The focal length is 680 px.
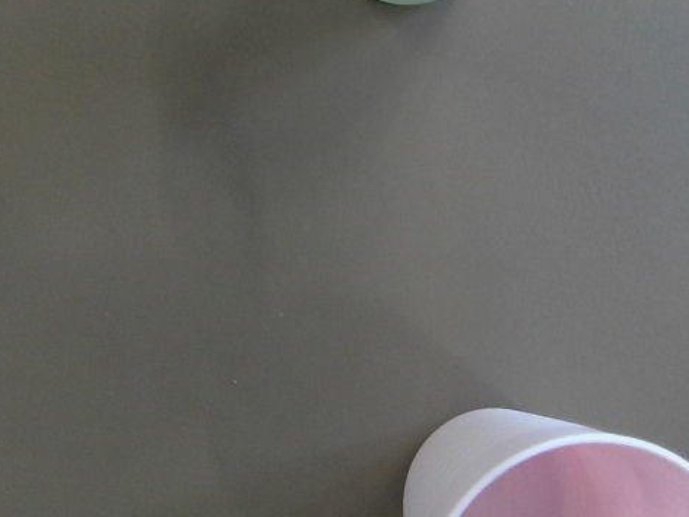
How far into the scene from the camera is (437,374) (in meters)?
0.222

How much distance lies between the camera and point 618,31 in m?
0.228

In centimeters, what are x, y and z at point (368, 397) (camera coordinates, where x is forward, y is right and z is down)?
(22.1, 0.8, 4.5)

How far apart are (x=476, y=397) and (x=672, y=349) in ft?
0.227

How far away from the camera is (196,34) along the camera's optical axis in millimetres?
220

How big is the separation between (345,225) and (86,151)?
8.5cm

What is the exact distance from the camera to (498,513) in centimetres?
22.2

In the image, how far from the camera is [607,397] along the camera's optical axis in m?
0.225

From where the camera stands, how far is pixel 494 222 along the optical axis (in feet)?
0.735

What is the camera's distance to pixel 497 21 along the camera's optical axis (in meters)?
0.226

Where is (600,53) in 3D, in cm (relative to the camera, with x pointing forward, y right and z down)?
(22.8, 8.8, -7.1)

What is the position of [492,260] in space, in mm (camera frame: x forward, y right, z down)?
(224, 49, 1)

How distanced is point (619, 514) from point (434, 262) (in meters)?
0.096

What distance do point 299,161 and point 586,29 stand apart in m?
0.109

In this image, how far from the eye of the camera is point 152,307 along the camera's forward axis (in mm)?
218

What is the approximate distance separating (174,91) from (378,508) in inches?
5.86

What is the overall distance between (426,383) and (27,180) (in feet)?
0.466

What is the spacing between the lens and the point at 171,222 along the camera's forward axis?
21.9 centimetres
